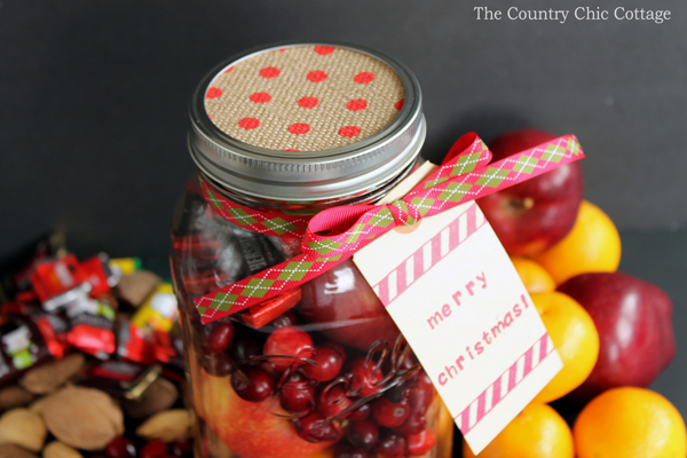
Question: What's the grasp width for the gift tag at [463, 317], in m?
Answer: 0.051 m, roughly.

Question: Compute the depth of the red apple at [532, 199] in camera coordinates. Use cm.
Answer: 52.7 cm or so.

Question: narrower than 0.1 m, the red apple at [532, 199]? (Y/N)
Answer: Y

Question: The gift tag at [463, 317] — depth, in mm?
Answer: 388 mm, roughly.

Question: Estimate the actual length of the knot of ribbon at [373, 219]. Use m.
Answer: My estimate is 0.159 m.

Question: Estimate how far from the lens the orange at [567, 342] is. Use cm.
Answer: Close to 44.4 cm.

